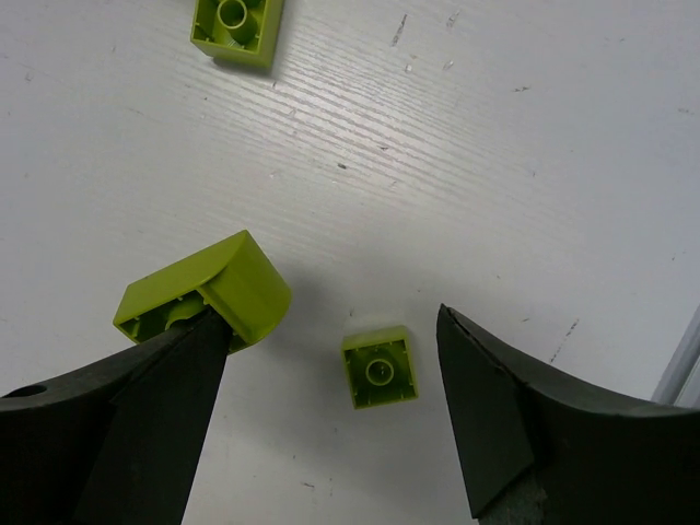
- If someone pokes the left side of the curved yellow-green lego seen at (208, 293) from the camera's perspective, does it slide closer or farther with respect to the small square yellow-green lego seen at (378, 366)?
- closer
- For a time-of-flight sensor at the lens, would the curved yellow-green lego seen at (208, 293) or the small square yellow-green lego seen at (378, 366) return its echo later? Answer the small square yellow-green lego seen at (378, 366) or the curved yellow-green lego seen at (208, 293).
- the small square yellow-green lego
- To widen the gap between the small square yellow-green lego seen at (378, 366) and the curved yellow-green lego seen at (208, 293) by moving only the small square yellow-green lego seen at (378, 366), should it be shoved left or right in the image?
- right
